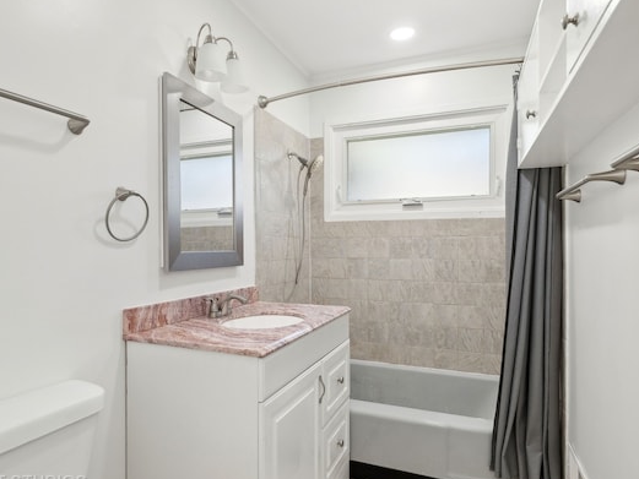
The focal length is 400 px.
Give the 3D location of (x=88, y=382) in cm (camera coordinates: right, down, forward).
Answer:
(-72, 45, 122)

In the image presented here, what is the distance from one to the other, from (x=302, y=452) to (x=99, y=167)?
4.16 ft

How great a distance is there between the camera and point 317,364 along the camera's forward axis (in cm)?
168

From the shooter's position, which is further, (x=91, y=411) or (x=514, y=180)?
(x=514, y=180)

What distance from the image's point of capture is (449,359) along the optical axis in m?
2.72

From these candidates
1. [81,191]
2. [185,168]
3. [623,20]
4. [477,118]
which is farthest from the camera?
[477,118]

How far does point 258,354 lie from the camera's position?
1240 mm

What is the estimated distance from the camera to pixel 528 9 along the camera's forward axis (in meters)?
2.26

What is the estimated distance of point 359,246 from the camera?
2943 millimetres

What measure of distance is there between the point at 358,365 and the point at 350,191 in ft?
4.18

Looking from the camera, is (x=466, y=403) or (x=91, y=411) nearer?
(x=91, y=411)

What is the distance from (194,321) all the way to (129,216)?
53 cm

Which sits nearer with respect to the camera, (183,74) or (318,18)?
(183,74)

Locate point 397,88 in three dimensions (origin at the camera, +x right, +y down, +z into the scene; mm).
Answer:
(548, -1059, 2882)

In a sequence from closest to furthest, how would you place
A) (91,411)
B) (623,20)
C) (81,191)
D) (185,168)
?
(623,20) → (91,411) → (81,191) → (185,168)

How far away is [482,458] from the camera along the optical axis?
1937 millimetres

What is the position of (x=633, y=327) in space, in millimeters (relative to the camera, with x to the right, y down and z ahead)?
(865, 244, 1144)

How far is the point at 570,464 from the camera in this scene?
1.72 m

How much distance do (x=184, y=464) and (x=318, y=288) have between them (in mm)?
1815

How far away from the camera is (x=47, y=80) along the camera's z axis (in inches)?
46.3

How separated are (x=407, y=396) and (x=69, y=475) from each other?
217 centimetres

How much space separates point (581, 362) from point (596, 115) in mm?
959

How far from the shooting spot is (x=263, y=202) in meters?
2.40
